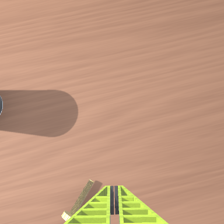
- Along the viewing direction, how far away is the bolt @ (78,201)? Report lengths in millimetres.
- about 258 millimetres
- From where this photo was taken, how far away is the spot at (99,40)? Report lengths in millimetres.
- about 335 millimetres
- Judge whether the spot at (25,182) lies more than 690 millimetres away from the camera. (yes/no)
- no
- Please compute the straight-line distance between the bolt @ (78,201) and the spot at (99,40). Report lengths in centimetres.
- about 22.0 centimetres
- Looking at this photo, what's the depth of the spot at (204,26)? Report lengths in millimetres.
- about 338 millimetres
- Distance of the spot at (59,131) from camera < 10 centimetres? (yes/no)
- no
